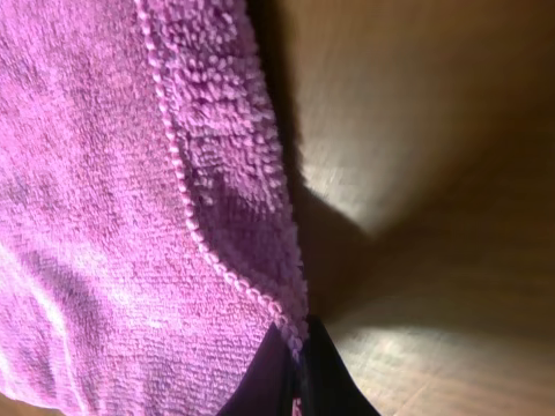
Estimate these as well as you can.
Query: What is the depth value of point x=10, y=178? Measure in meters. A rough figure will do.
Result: Around 0.13 meters
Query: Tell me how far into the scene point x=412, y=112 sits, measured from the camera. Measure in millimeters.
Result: Around 69 millimeters
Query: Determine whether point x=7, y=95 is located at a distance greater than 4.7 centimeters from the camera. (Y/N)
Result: Y
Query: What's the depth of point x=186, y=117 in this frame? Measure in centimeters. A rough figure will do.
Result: Around 9 centimeters
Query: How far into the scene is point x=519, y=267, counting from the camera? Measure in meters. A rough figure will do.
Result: Around 0.07 meters
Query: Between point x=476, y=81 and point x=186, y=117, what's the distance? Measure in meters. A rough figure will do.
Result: Around 0.06 meters
